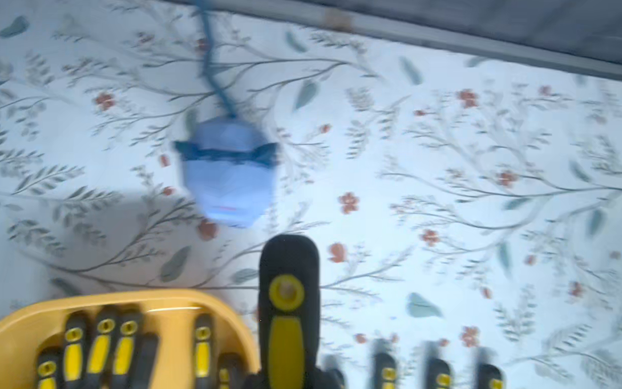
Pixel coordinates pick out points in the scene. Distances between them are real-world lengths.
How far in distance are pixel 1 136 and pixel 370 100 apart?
29.7 centimetres

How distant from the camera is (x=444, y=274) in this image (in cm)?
29.1

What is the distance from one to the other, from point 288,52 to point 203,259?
0.179m

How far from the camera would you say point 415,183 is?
0.983 ft

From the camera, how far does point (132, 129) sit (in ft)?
0.855

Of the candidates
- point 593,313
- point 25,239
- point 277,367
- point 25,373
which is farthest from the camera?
point 593,313

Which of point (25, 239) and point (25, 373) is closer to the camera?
point (25, 373)

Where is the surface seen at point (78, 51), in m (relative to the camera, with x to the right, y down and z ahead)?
(-0.189, -0.108, 0.262)

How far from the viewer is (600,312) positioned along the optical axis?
311mm

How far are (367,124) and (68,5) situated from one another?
26.6 centimetres

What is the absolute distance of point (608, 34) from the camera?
13.77 inches

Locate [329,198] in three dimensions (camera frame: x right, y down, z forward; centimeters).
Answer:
(1.4, 0.3, 28.3)

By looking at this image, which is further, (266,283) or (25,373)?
(25,373)

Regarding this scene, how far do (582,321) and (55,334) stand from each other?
0.413 m

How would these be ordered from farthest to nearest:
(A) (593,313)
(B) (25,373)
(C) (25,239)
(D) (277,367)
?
(A) (593,313)
(C) (25,239)
(B) (25,373)
(D) (277,367)

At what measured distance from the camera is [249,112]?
281 mm

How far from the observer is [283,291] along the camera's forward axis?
8.4cm

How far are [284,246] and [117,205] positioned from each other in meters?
0.215

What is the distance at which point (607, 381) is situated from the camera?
0.301 m

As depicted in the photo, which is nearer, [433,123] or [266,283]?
[266,283]

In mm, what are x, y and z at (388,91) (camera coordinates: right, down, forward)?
(66, -85, 308)

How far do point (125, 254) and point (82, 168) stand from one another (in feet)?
0.235

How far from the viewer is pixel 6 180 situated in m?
0.237
